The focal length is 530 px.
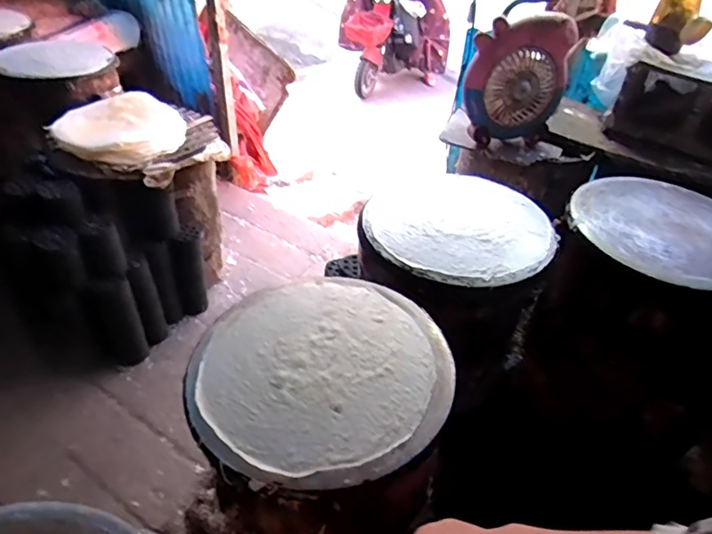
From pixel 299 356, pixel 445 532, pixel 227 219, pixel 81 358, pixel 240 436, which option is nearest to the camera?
pixel 445 532

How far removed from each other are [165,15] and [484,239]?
2.008m

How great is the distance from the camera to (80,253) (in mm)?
1528

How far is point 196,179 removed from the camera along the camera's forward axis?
1.832 metres

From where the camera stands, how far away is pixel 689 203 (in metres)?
1.161

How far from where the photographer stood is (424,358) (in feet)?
2.582

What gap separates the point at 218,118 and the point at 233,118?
0.242 ft

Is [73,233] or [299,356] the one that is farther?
[73,233]

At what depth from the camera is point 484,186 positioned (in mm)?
1170

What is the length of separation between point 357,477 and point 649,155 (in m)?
1.152

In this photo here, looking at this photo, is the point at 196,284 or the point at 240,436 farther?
the point at 196,284

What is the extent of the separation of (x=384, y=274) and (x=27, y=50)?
157.7 centimetres

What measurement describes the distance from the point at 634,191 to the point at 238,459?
3.322 ft

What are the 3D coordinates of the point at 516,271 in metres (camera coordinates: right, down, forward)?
(0.290, 0.009, 0.956)

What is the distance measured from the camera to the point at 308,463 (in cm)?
65.5

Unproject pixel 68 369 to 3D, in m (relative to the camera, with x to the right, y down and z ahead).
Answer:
(-0.911, 0.325, 1.716)

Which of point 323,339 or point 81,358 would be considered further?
point 81,358

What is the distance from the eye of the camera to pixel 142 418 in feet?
5.582

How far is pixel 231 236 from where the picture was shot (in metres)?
2.411

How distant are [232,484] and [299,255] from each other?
5.733 feet

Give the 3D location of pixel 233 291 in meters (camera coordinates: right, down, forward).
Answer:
(-0.492, 0.100, 2.162)

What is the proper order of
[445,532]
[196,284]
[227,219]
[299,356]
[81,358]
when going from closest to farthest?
[445,532], [299,356], [81,358], [196,284], [227,219]

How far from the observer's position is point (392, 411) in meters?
0.713
